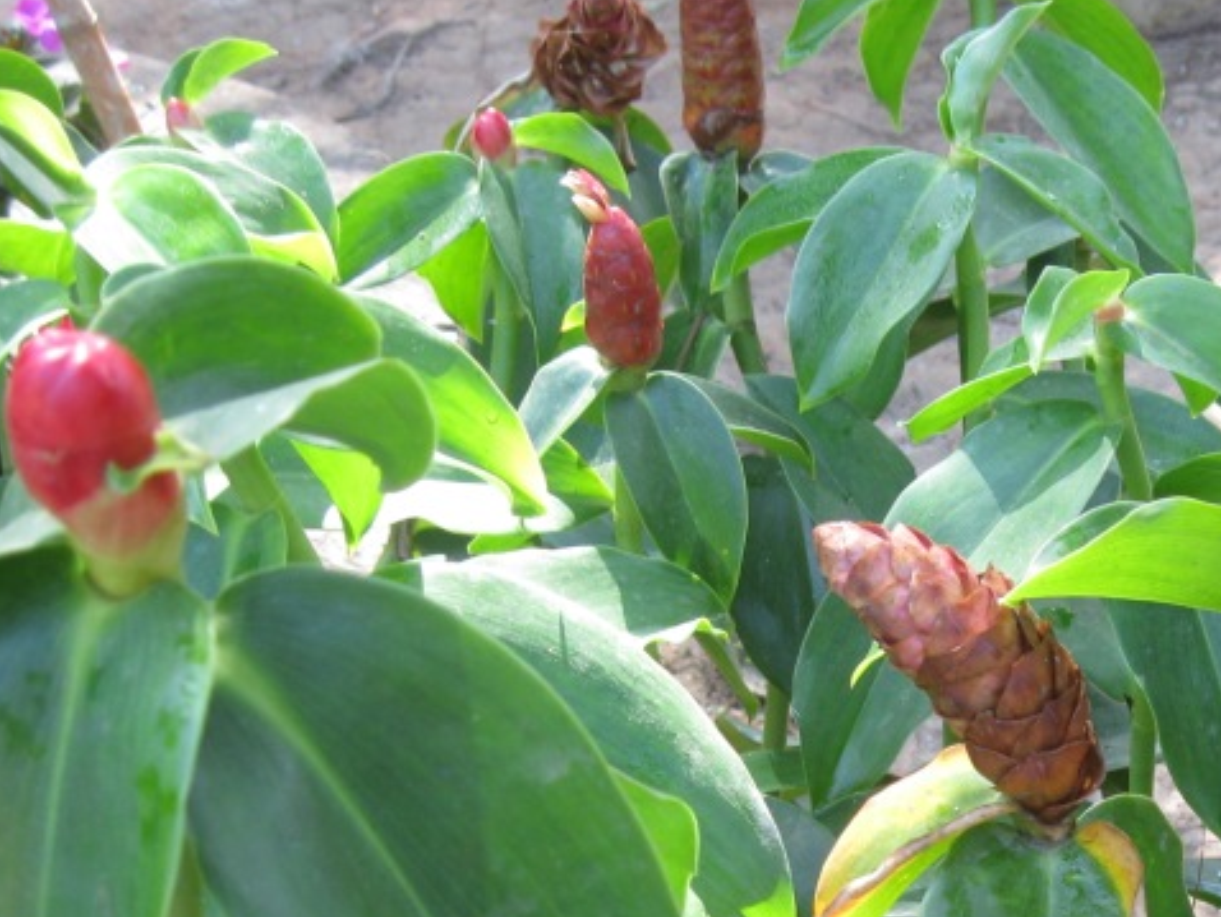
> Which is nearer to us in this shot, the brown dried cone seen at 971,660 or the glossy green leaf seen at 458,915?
glossy green leaf
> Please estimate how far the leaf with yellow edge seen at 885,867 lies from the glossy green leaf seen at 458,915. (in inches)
8.3
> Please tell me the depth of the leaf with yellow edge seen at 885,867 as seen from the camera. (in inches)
39.6
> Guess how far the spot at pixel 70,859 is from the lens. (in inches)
30.5
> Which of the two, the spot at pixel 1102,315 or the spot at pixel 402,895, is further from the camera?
spot at pixel 1102,315
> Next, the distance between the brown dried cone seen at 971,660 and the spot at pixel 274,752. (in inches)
8.3
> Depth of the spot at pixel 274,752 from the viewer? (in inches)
31.6
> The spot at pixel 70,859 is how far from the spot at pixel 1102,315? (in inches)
17.3
